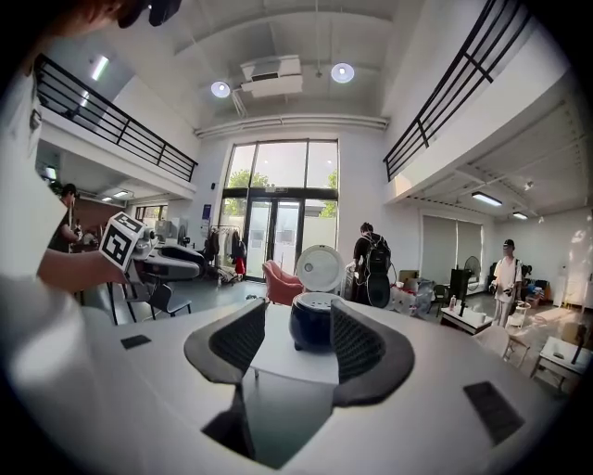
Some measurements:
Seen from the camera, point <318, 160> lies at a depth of 385.9 cm.
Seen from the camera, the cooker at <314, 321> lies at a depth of 51.0 cm.
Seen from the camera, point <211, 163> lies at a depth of 401.1 cm.
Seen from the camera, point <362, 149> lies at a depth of 341.4 cm.
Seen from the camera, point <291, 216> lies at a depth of 380.6 cm.
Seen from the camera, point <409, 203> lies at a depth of 309.6 cm.
